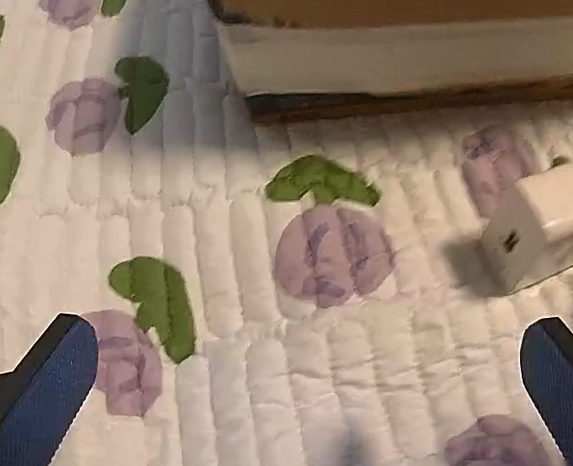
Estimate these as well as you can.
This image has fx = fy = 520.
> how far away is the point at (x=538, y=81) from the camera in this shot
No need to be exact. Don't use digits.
Two hundred thirteen millimetres.
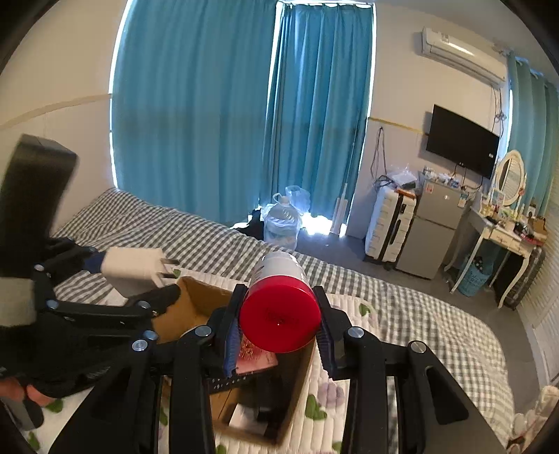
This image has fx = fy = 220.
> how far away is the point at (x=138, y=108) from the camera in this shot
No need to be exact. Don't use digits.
Seven hundred seventy-five millimetres.
